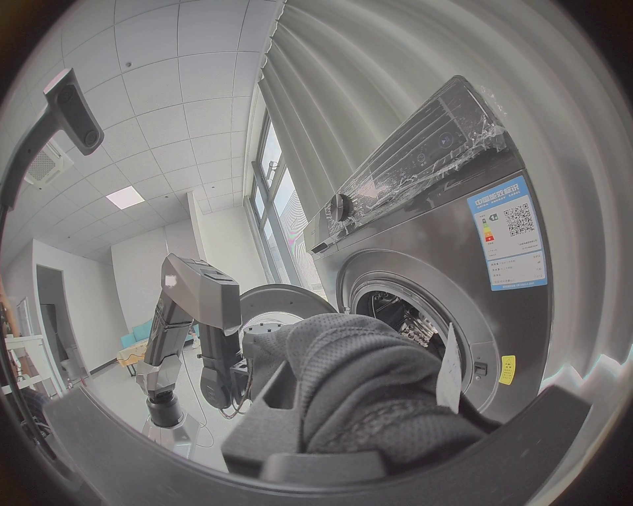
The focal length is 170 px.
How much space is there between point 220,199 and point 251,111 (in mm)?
2245

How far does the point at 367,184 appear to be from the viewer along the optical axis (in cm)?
27.3

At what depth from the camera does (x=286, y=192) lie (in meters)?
2.353

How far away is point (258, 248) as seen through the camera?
387.7 centimetres

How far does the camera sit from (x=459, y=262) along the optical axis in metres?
0.174

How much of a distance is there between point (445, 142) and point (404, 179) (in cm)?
7.1

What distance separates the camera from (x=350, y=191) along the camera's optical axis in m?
0.322

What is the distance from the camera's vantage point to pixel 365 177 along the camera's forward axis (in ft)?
0.898

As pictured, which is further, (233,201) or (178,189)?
(233,201)

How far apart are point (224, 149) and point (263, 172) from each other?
79.6cm

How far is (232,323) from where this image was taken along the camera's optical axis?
0.714 ft

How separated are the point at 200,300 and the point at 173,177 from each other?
333.8cm

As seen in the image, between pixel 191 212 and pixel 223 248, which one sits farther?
pixel 223 248

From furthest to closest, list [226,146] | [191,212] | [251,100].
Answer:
1. [191,212]
2. [226,146]
3. [251,100]

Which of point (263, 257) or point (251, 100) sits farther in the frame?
point (263, 257)

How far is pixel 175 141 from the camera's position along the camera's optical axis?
1.638 meters

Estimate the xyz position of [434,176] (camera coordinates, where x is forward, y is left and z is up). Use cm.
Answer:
(16.3, -13.4, 8.7)

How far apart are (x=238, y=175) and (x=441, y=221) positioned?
11.986ft

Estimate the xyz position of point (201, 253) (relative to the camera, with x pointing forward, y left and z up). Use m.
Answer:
(2.726, 2.072, -0.012)

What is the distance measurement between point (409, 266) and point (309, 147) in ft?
3.703

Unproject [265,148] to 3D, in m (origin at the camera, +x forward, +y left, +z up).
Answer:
(2.430, 0.823, 1.676)

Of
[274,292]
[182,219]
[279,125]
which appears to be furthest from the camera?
[182,219]

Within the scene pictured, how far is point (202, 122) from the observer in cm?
162.0
